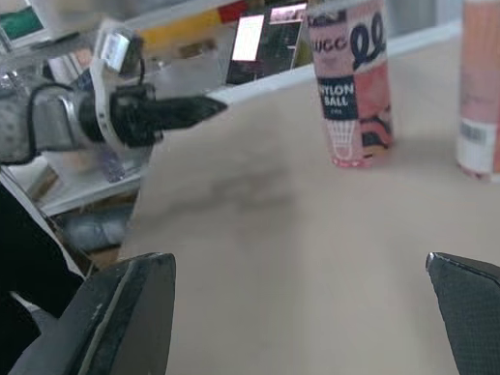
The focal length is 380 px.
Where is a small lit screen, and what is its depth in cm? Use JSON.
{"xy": [248, 39], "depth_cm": 93.4}
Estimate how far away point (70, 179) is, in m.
1.093
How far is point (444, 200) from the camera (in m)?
0.291
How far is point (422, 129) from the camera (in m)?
0.388
